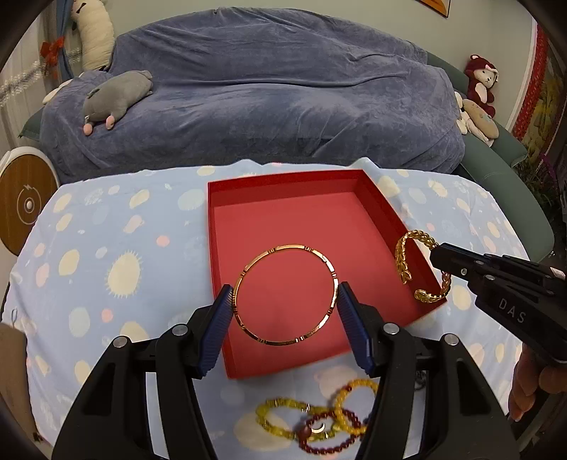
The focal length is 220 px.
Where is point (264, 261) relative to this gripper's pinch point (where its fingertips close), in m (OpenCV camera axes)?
(-0.024, 0.004, 0.134)

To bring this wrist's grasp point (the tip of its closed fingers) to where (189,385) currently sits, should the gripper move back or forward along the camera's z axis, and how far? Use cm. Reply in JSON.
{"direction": "back", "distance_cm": 8.2}

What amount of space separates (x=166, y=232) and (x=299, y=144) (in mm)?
661

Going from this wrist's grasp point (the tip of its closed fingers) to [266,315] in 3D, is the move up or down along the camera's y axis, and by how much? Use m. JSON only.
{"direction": "down", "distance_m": 0.057}

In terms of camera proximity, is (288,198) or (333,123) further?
(333,123)

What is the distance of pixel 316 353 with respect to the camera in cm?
19.9

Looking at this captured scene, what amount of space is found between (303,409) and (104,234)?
365 mm

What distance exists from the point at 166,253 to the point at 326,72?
1.17 meters

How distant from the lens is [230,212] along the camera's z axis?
12.20 inches

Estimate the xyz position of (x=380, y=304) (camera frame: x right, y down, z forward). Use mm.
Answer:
(118, 91, 238)

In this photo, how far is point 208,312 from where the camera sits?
89 millimetres

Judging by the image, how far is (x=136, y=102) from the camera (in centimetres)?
74.0

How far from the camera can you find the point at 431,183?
431 mm

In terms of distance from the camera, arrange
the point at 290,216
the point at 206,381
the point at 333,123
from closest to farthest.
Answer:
the point at 206,381 → the point at 290,216 → the point at 333,123

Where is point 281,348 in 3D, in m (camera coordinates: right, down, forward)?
(-0.002, 0.122, 0.200)

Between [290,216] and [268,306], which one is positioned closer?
[268,306]

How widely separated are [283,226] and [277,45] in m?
1.11

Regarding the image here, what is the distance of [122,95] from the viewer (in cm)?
61.0

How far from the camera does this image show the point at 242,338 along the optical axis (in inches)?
7.98

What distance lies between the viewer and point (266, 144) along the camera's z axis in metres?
0.78

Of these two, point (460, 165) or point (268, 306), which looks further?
point (460, 165)

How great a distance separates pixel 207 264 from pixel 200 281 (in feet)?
0.08

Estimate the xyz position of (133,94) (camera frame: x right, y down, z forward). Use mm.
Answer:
(-697, -626, 680)

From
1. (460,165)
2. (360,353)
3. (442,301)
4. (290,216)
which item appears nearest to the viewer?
(360,353)

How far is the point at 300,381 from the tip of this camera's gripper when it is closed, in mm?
127

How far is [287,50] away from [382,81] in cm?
55.0

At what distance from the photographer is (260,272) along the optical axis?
0.26 m
